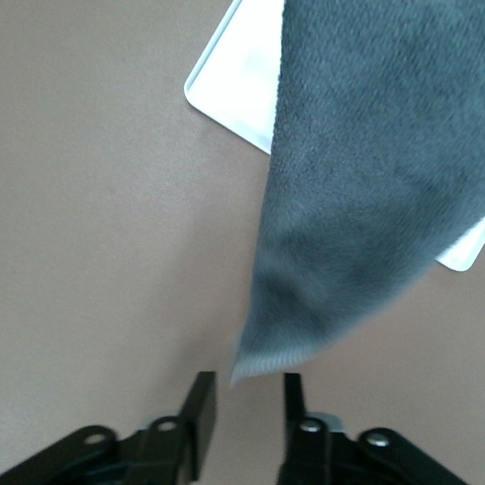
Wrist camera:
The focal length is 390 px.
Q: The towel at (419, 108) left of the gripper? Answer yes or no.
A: No
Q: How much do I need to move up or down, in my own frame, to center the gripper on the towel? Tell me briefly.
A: 0.105 meters up in the tool frame.
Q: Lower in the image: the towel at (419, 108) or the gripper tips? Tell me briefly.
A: The gripper tips are lower in the image.
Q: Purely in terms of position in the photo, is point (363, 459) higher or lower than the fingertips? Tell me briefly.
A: Point (363, 459) is lower in the photo.
